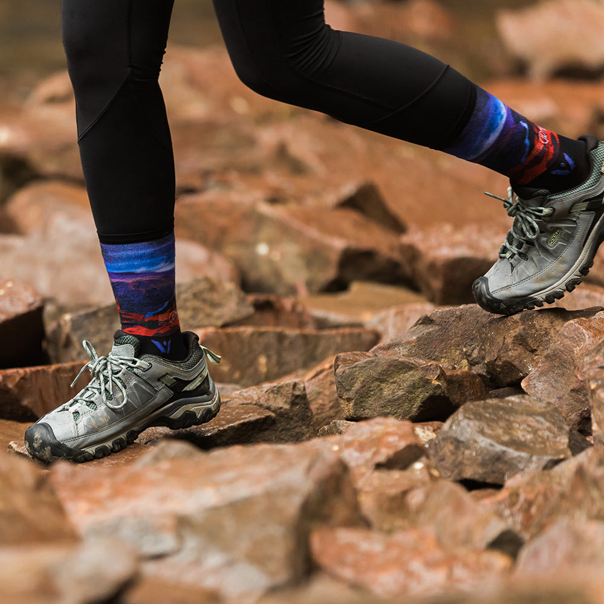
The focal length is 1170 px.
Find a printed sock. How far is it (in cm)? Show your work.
Position in the image: (520, 148)
Edges: (467, 124), (586, 177)
Size in pixels = sqrt((586 - 467)^2 + (177 - 124)^2) = 130 px
Physical size: about 16.6 cm
Distance = focal length * physical size / size in pixels = 1170 * 16.6 / 130 = 149.4 cm
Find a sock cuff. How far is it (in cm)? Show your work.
Position in the image: (135, 236)
Edges: (98, 240), (173, 232)
Size in pixels = sqrt((173 - 98)^2 + (240 - 232)^2) = 75 px
Physical size: about 9.6 cm
Distance = focal length * physical size / size in pixels = 1170 * 9.6 / 75 = 149.8 cm
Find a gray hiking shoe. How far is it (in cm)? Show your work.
Position in the image: (126, 401)
Edges: (26, 445), (219, 360)
Size in pixels = sqrt((219 - 26)^2 + (445 - 360)^2) = 211 px
Physical size: about 27.8 cm
Distance = focal length * physical size / size in pixels = 1170 * 27.8 / 211 = 154.2 cm
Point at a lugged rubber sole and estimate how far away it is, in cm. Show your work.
Position in the image: (161, 417)
Edges: (30, 453), (219, 408)
Size in pixels = sqrt((219 - 30)^2 + (453 - 408)^2) = 194 px
Physical size: about 25.8 cm
Distance = focal length * physical size / size in pixels = 1170 * 25.8 / 194 = 155.6 cm
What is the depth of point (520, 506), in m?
1.262
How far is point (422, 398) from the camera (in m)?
1.541
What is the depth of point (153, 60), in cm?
145.0
